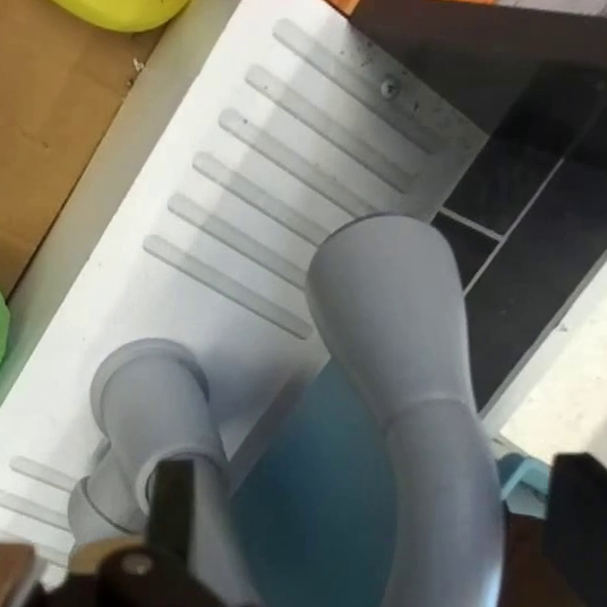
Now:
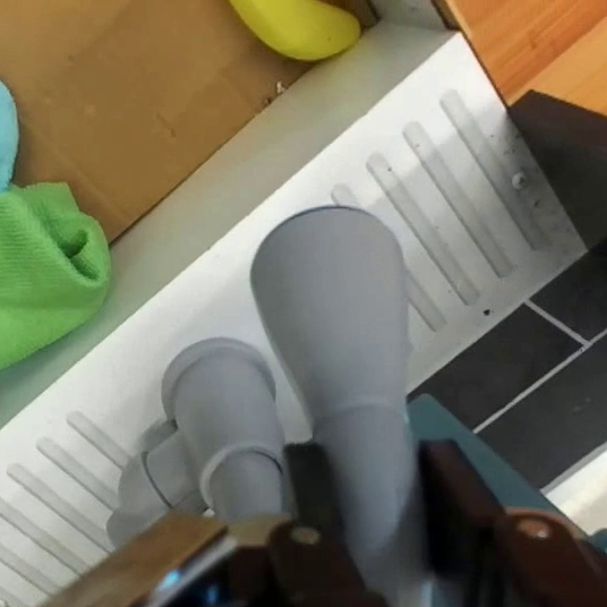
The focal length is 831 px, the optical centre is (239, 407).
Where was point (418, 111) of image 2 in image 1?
[254, 52]
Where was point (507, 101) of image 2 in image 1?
[345, 11]
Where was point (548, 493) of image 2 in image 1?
[489, 413]
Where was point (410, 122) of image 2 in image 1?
[250, 67]
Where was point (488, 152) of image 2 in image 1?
[344, 70]
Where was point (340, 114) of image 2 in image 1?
[181, 79]
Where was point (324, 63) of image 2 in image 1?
[172, 26]
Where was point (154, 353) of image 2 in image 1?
[72, 378]
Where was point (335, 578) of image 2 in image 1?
on the gripper
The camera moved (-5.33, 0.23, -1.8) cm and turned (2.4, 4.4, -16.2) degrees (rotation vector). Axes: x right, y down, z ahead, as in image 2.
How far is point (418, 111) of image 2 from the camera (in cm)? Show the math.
Same point in image 1: (254, 52)
Lens distortion: small
Without the rotation = (254, 52) rotated by (-2.4, -4.4, 16.2) degrees = (283, 102)
Disparity in x = 283 - 418 = -135 px
Pixels from centre = 283 - 239 = 44 px
Depth = (focal length * move right - pixels from centre * move ahead) / disparity = (831 * (-5.33) - 44 * (-1.8)) / (-135) = (-4429.23 - (-79.2)) / (-135) = -4350.03 / (-135) = 32.2 cm
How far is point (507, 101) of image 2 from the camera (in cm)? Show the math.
Same point in image 1: (345, 11)
Lens distortion: small
Without the rotation = (345, 11) rotated by (-2.4, -4.4, 16.2) degrees = (378, 92)
Disparity in x = 378 - 507 = -129 px
Pixels from centre = 378 - 239 = 139 px
Depth = (focal length * move right - pixels from centre * move ahead) / disparity = (831 * (-5.33) - 139 * (-1.8)) / (-129) = (-4429.23 - (-250.2)) / (-129) = -4179.03 / (-129) = 32.4 cm
